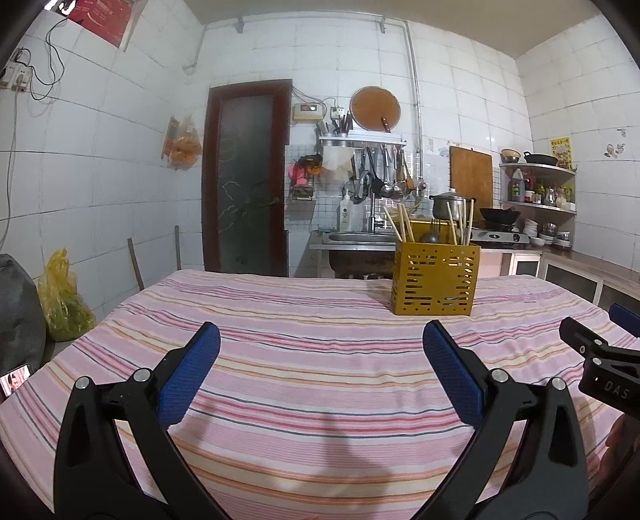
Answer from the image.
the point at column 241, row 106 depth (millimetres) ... 1524
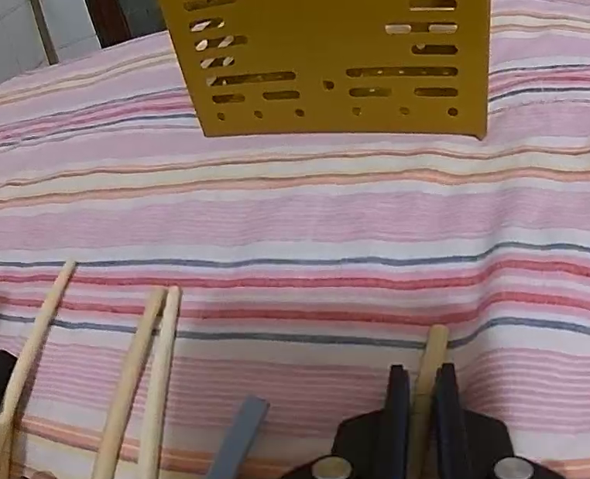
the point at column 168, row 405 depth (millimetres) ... 141
